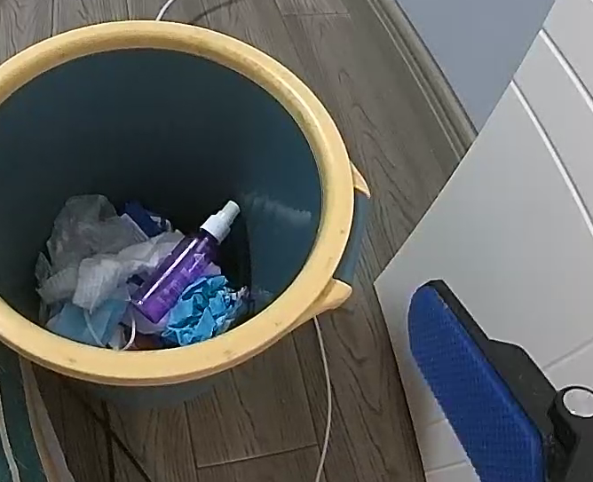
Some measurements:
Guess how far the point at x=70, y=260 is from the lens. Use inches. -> 17.3 in
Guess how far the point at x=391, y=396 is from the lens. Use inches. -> 21.7 in
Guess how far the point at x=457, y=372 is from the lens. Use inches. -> 3.8 in
